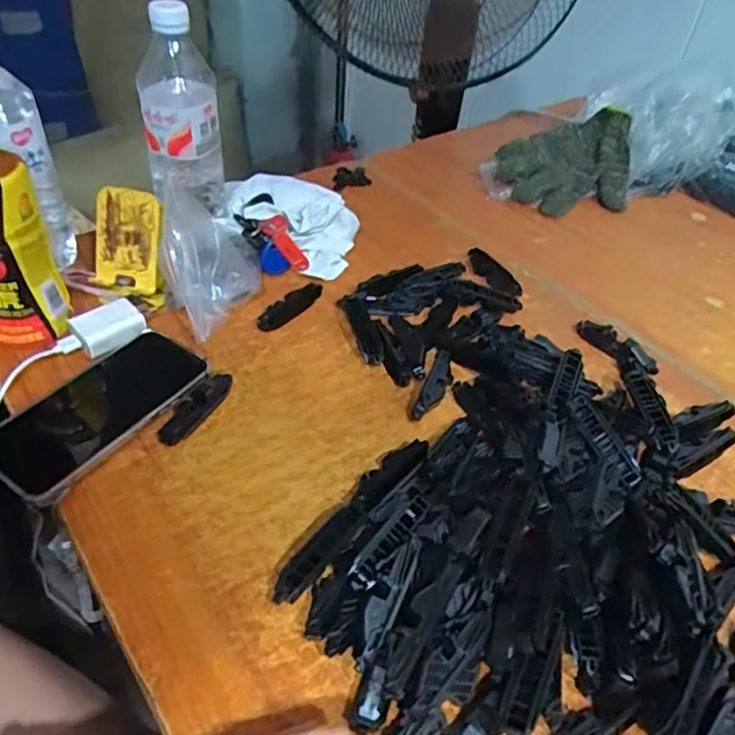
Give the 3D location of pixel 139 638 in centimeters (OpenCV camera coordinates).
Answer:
(-13.5, 16.0, 36.6)

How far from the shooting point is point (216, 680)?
349 millimetres

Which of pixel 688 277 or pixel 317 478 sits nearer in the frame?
pixel 317 478

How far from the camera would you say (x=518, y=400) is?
475 mm

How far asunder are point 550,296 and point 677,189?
0.294 metres

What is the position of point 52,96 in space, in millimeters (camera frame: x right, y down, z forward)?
(-776, -668, 1521)

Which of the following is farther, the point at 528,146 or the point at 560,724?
the point at 528,146

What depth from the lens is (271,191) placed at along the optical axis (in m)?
0.671

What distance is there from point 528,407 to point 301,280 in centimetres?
26.8

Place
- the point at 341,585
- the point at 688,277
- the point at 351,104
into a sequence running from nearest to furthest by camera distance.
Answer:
the point at 341,585 → the point at 688,277 → the point at 351,104

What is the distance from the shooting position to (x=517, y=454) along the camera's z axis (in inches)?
17.21

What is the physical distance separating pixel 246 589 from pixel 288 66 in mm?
1495

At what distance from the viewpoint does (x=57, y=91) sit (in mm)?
1503

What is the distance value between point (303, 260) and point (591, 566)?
1.261 ft

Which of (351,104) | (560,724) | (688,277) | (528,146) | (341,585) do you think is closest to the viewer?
(560,724)

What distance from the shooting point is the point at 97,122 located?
1.591 metres

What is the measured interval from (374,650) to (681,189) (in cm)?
69.9

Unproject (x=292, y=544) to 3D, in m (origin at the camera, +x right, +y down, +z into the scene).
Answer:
(-0.050, 0.118, 0.413)

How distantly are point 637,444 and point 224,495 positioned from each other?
0.313 metres

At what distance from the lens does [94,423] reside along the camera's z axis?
62.1 cm

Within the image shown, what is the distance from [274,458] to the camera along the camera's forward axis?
469 millimetres

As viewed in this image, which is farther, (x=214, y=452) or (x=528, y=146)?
(x=528, y=146)

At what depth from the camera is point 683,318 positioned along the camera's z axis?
24.69 inches
